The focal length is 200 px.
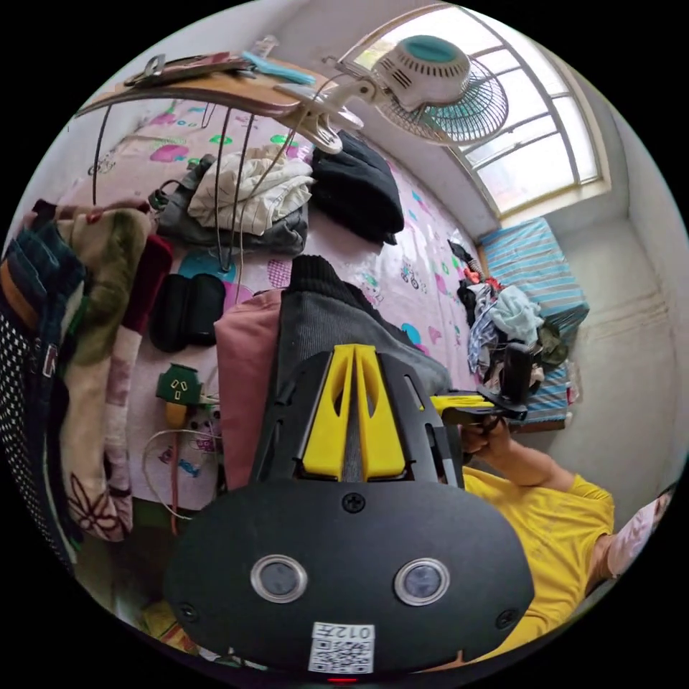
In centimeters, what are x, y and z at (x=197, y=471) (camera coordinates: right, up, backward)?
(-34.7, -28.2, -33.8)

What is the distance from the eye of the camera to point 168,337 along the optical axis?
0.354 metres

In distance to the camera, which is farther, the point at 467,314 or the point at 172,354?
the point at 467,314

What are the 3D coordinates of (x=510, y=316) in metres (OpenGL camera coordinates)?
(1.268, 0.264, -1.242)

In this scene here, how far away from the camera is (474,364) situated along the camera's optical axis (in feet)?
4.310

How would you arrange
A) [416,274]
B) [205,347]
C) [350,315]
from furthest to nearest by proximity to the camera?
1. [416,274]
2. [205,347]
3. [350,315]

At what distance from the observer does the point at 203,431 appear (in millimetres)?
377

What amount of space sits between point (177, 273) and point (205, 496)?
55.8cm

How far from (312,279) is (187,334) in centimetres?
36.7

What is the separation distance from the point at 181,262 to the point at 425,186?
2577mm

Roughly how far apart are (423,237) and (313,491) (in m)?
1.666

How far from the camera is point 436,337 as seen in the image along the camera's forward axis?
1.079 m

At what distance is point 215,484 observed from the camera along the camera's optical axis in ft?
1.142

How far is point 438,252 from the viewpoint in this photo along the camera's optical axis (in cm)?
142.8

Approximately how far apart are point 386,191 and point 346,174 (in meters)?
0.190

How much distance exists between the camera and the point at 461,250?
177.2 centimetres

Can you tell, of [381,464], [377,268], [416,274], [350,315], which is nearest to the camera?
[381,464]

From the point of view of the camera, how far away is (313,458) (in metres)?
0.064

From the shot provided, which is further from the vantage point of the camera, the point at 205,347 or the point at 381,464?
the point at 205,347

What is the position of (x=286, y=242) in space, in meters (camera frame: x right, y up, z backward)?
(-0.189, 0.333, -0.559)

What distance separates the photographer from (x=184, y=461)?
0.330m

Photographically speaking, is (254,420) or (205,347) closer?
(254,420)

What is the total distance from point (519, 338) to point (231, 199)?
1.871m
